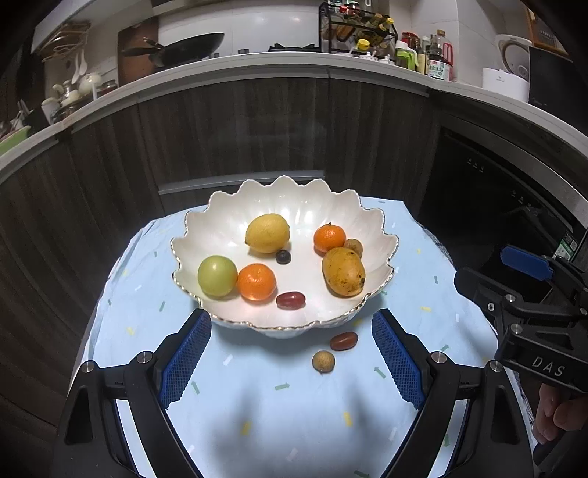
farther item, the scalloped white ceramic bowl located at column 294, row 206 vs the spot at pixel column 268, row 275 - the scalloped white ceramic bowl located at column 294, row 206
the spot at pixel column 372, row 69 z distance from camera - 0.46 metres
distance between the spot at pixel column 271, row 248 and the scalloped white ceramic bowl located at column 294, row 206 - 0.11 metres
camera range to the spot at pixel column 371, row 190 - 0.77 metres
the spot at pixel column 376, row 411 z distance from camera - 0.17 metres
straight-line distance the spot at pixel column 333, row 203 to the spot at pixel column 371, row 190 - 0.49 metres
estimated depth of the spot at pixel column 309, row 381 - 0.20 metres
camera distance the spot at pixel column 333, row 203 minus the spot at pixel column 271, row 248 - 0.05 metres
